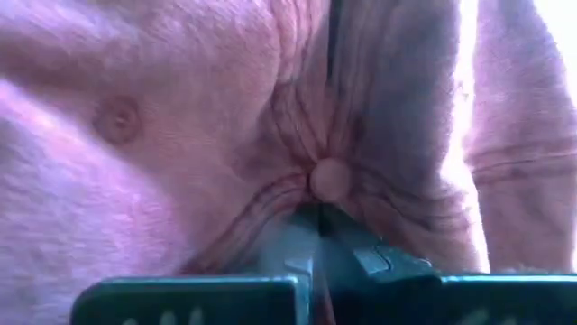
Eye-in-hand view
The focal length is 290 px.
[INFO] the top button at x=331, y=172 depth (from camera) (metres): 0.11
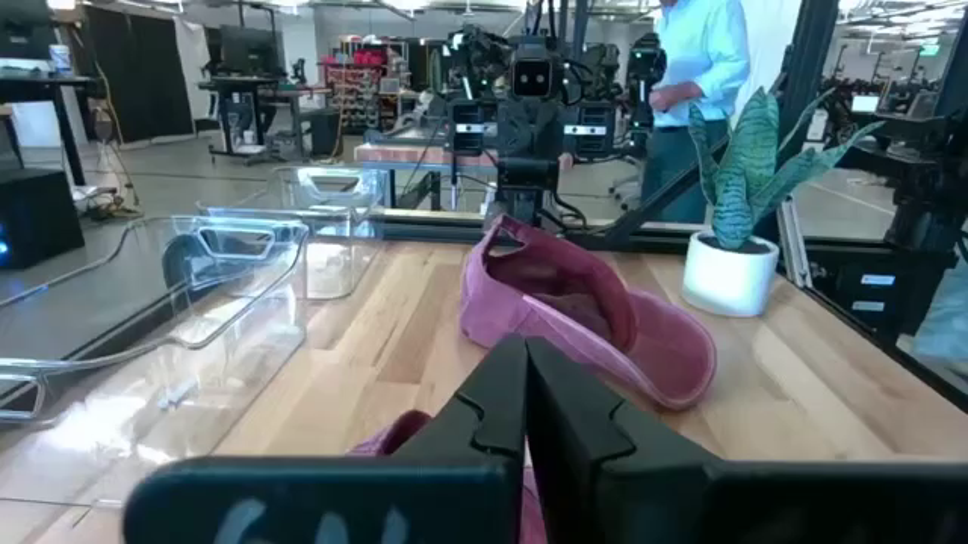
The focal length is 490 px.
[INFO] the maroon hat at x=651, y=340 depth (from camera) (metres): 0.46
